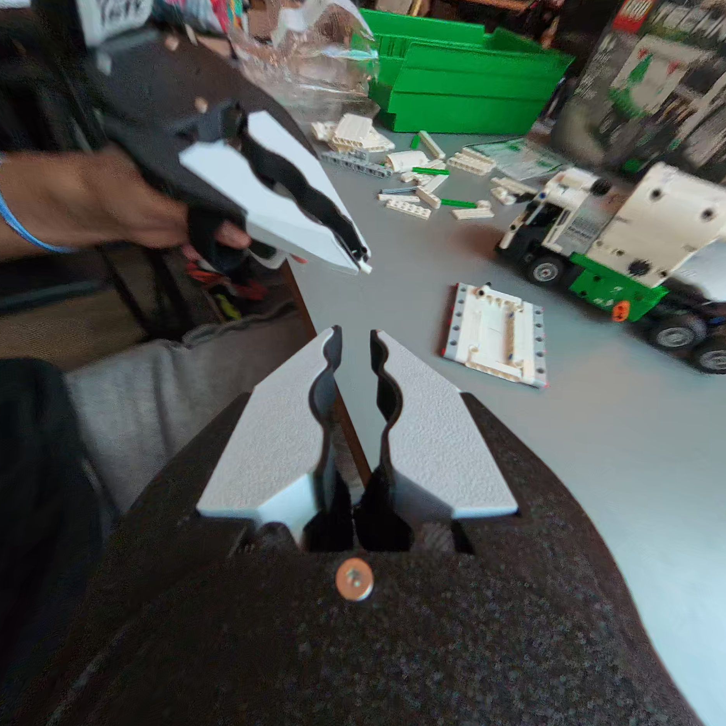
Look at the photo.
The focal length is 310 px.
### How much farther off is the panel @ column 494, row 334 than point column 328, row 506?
0.076 m

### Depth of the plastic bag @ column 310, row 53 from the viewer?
0.431 m

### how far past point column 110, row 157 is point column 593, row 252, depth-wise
0.067 m

